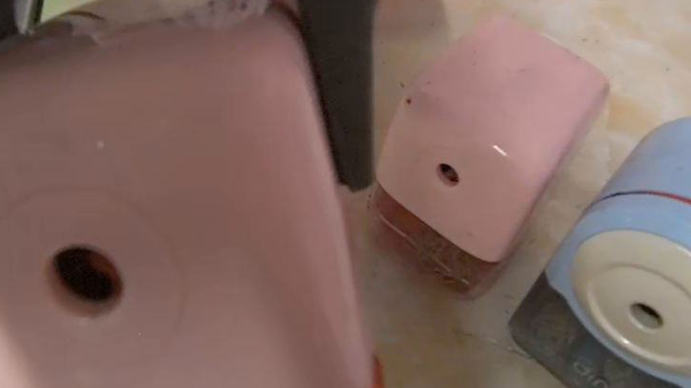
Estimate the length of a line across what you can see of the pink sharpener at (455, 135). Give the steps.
Physical size: about 5.2 cm
Endpoints: (402, 103), (544, 191)
Size in pixels = sqrt((544 - 402)^2 + (191 - 103)^2) = 167 px
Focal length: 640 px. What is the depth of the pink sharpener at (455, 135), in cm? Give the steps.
Depth = focal length * physical size / size in pixels = 640 * 5.2 / 167 = 19.9 cm
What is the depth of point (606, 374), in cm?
21.0
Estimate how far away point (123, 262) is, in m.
0.068
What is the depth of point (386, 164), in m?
0.236
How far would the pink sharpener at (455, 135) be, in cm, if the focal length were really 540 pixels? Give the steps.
Depth = focal length * physical size / size in pixels = 540 * 5.2 / 167 = 16.8 cm
